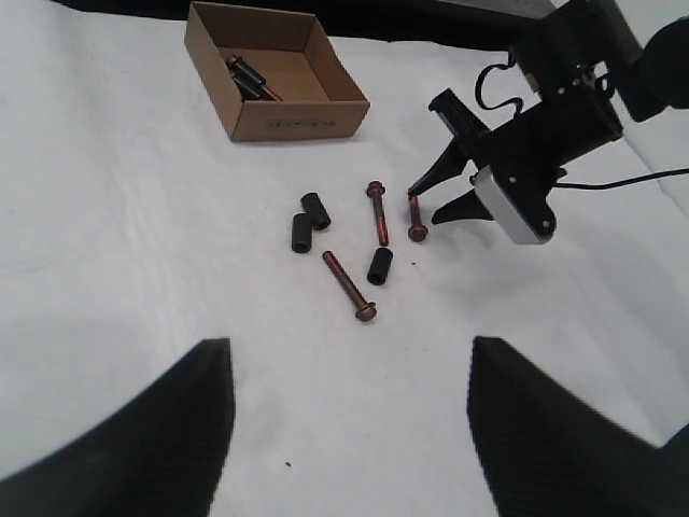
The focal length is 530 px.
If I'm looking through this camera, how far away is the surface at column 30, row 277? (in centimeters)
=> 37.4 cm
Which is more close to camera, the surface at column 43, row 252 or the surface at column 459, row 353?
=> the surface at column 43, row 252
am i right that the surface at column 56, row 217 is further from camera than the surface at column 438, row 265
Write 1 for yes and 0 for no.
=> 0
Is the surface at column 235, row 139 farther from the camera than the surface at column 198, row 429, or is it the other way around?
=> the surface at column 235, row 139
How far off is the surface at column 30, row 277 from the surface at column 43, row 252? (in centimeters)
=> 2.2 cm
